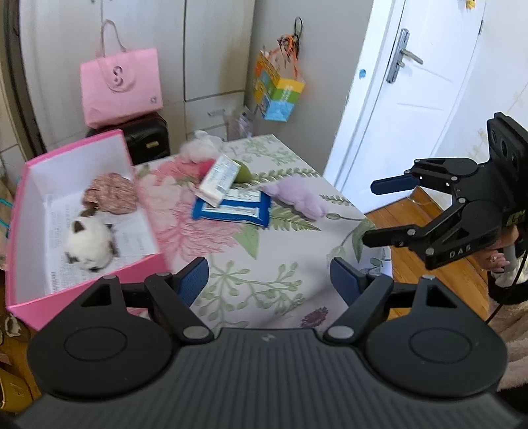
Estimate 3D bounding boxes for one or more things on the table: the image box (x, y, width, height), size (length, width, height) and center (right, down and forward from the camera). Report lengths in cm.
- purple plush toy: [260, 176, 67, 44]; [11.5, 5.7, 4.0]; [5.8, -2.6, 43.3] cm

